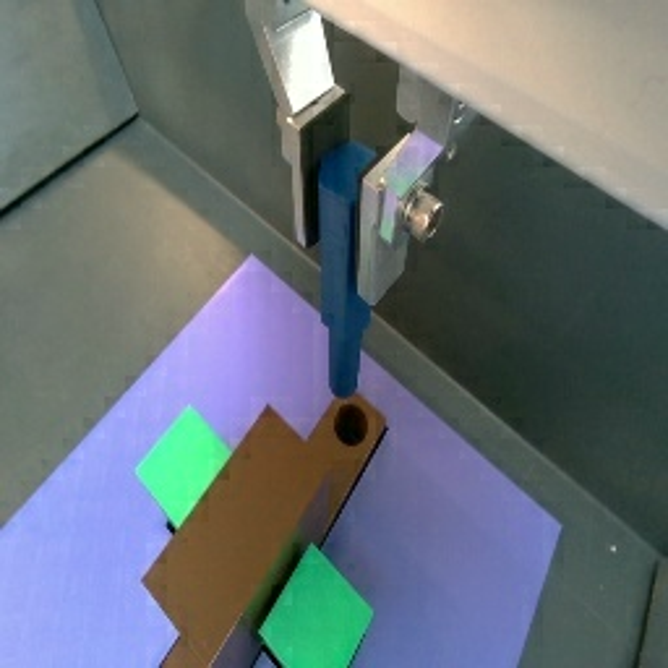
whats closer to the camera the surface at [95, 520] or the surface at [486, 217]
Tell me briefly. It looks like the surface at [95, 520] is nearer.
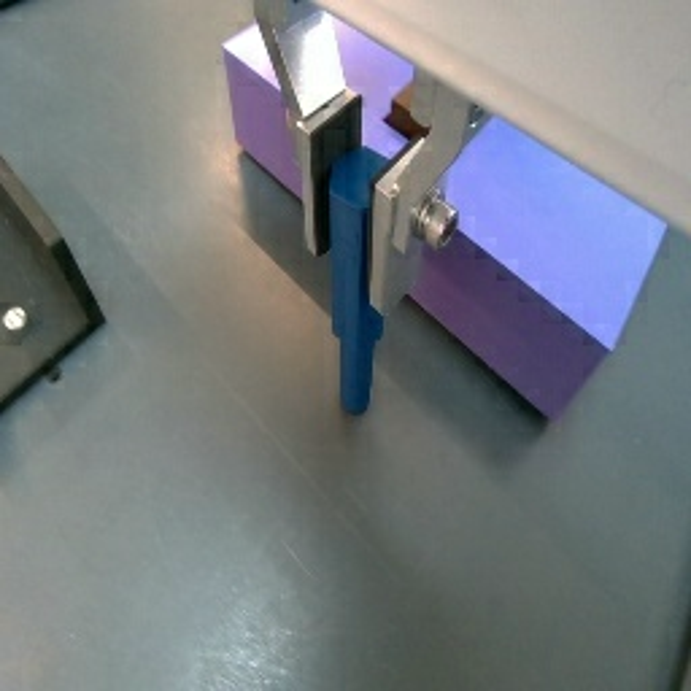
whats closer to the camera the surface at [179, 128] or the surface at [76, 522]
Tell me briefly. It looks like the surface at [76, 522] is nearer.
